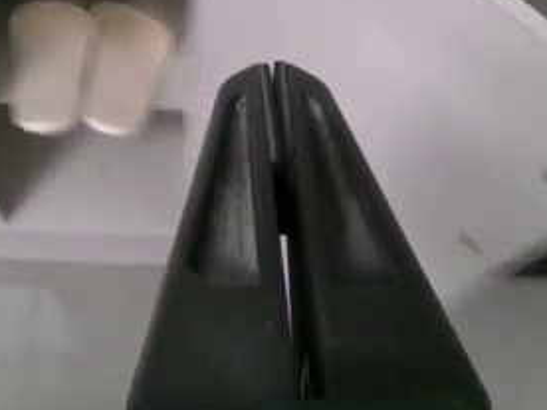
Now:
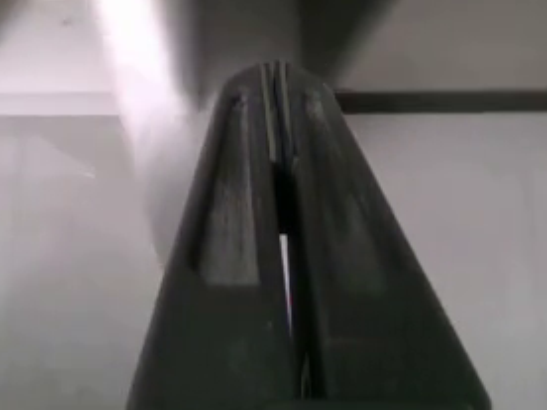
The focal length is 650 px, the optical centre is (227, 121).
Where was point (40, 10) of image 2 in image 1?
[82, 161]
